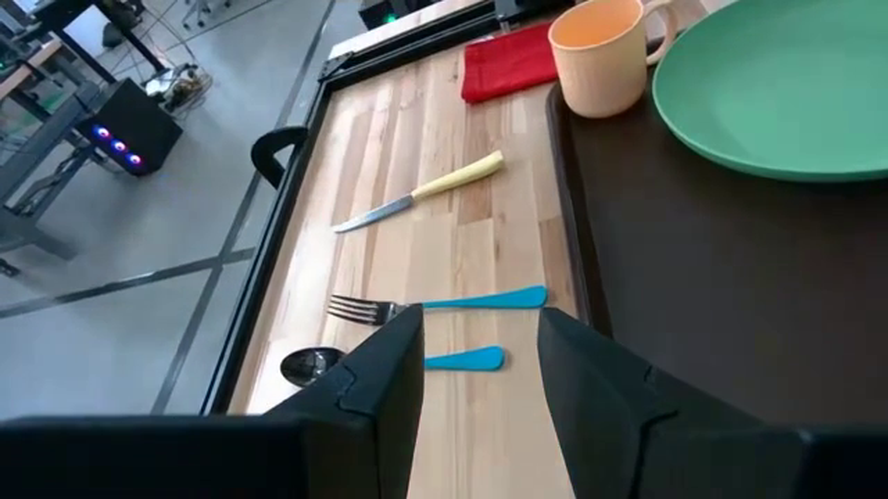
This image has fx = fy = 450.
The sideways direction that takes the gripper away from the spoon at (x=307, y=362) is right.
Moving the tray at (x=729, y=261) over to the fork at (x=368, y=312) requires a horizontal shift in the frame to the left.
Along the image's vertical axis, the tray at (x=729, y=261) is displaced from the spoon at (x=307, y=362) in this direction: up.
